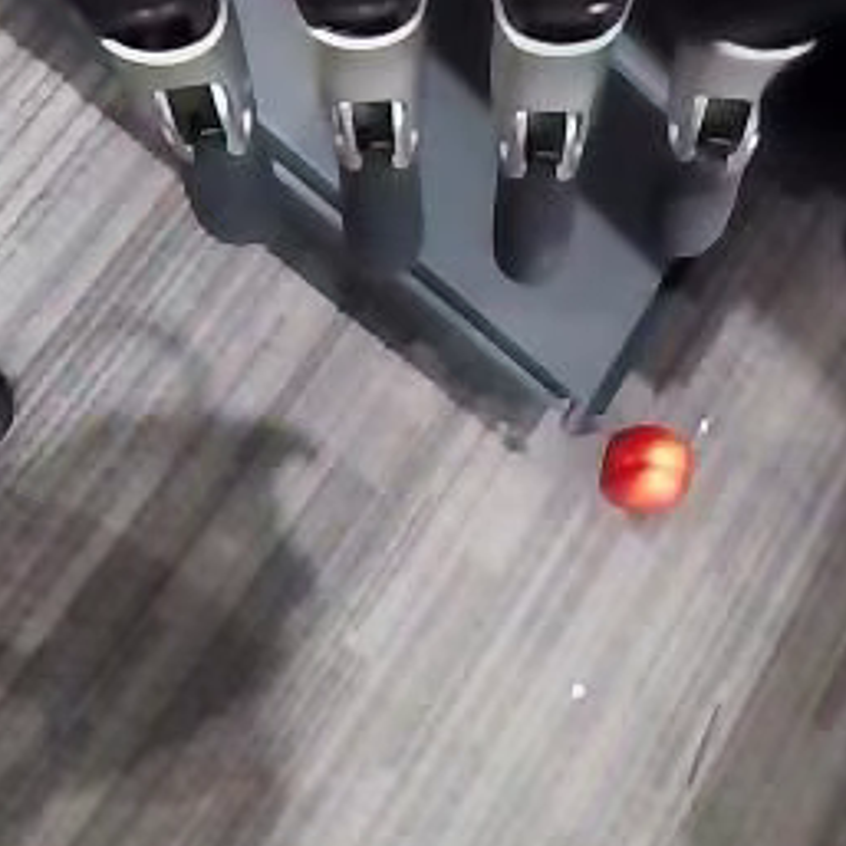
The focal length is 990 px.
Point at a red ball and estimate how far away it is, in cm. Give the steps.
Position in the image: (643, 465)
Edge pixels: (600, 470), (692, 470)
Span in pixels = 692 - 600 = 92 px
Physical span ~ 6.6 cm
Depth = focal length * physical span / span in pixels = 990 * 6.6 / 92 = 71.0 cm
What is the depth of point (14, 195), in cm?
59.6
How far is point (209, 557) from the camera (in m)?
0.636
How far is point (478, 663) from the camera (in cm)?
71.2
